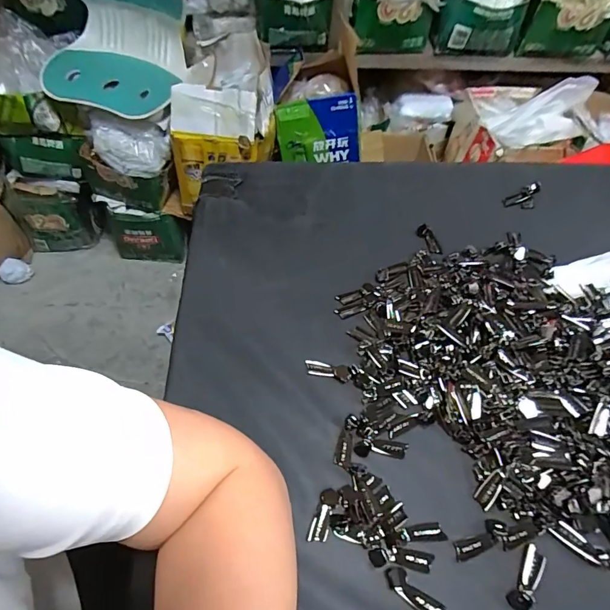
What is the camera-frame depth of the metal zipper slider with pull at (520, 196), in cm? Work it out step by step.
Edge pixels: (503, 207), (541, 185)
True size across the view ≈ 5.0 cm
Apparent size = √((541 - 503)² + (207 - 185)²) = 44 px
Focal length ≈ 410 px
Distance = focal length × true size / apparent size = 410 × 5.0 / 44 = 46.6 cm
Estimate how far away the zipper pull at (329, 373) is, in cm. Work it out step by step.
Edge pixels: (306, 368), (352, 375)
True size across the view ≈ 4.0 cm
Apparent size = √((352 - 306)² + (375 - 368)²) = 47 px
Distance = focal length × true size / apparent size = 410 × 4.0 / 47 = 34.9 cm
